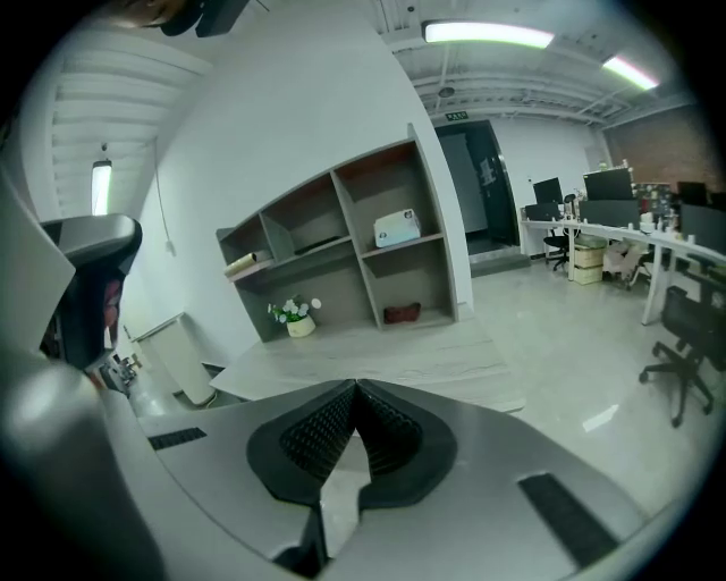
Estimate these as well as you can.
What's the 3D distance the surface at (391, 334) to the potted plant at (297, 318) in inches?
15.9 inches.

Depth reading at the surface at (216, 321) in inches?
40.9 inches.

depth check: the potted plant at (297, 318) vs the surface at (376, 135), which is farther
The potted plant at (297, 318).

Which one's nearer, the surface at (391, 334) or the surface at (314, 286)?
The surface at (391, 334).

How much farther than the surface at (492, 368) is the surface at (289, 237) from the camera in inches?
14.3 inches.

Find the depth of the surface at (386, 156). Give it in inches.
16.1 inches.

